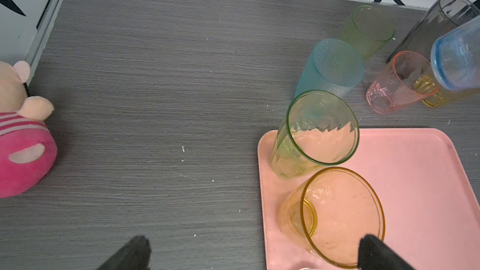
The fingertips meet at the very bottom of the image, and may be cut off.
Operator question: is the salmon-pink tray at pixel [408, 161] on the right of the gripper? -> Yes
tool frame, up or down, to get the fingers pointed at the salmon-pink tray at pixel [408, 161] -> Down
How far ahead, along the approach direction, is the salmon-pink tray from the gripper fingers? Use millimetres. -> ~265 mm
